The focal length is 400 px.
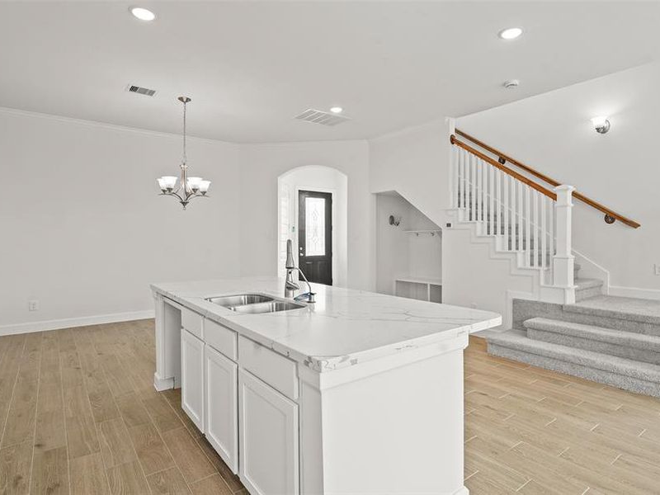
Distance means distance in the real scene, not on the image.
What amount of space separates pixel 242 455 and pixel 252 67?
313 centimetres

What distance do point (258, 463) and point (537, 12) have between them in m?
3.20

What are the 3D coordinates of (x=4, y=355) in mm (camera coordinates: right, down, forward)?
(-3292, 1096, 4069)

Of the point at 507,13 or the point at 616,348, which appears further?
the point at 616,348

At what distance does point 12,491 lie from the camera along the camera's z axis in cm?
194

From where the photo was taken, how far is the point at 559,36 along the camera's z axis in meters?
3.04

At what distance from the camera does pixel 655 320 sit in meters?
3.47

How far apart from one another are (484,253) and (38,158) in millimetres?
5644

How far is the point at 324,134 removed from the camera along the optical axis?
603cm

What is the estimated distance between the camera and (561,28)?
9.60ft

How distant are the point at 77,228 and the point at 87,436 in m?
3.67

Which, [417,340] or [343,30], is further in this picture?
[343,30]

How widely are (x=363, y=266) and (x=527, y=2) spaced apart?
424cm

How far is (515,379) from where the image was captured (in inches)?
134

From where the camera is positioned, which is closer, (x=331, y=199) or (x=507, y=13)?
(x=507, y=13)

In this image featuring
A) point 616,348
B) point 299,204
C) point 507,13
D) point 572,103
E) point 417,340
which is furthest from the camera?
point 299,204

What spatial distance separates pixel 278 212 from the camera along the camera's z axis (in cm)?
658

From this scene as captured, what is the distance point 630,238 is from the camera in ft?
15.0

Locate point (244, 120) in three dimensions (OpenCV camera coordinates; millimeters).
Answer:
(-1122, -1660, 5279)

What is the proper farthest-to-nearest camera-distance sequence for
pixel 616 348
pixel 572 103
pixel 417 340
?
pixel 572 103, pixel 616 348, pixel 417 340

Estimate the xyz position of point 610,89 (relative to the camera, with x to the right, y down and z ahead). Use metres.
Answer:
(3.24, -1.83, 4.67)

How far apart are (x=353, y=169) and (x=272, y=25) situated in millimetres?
3598

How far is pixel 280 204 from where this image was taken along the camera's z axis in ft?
23.3
